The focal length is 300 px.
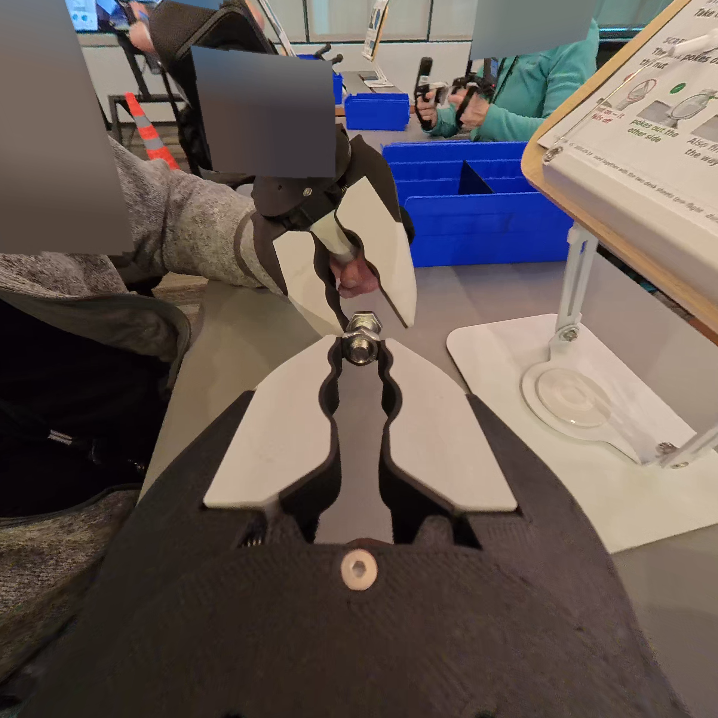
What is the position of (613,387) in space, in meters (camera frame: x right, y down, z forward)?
(0.246, 0.028, 0.291)

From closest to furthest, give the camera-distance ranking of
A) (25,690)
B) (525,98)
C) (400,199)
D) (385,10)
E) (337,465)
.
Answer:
(337,465)
(25,690)
(400,199)
(525,98)
(385,10)

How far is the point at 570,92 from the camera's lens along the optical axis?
100.1cm

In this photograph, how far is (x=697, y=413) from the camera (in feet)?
0.91

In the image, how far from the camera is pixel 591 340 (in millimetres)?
335

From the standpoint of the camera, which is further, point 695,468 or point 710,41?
point 695,468

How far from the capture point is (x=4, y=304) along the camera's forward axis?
0.704 feet

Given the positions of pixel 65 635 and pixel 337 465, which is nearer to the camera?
pixel 337 465

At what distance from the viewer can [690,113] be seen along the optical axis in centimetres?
17.2

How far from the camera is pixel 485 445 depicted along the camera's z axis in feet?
0.26

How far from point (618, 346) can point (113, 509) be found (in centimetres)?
50.8

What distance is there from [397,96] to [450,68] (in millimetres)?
3646

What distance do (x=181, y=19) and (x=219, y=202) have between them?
0.23 meters

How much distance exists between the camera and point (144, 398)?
304mm

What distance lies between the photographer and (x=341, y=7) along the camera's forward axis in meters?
3.59

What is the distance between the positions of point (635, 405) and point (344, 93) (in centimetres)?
218.8

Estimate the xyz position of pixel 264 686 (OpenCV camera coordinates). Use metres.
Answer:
(-0.012, 0.042, 0.039)
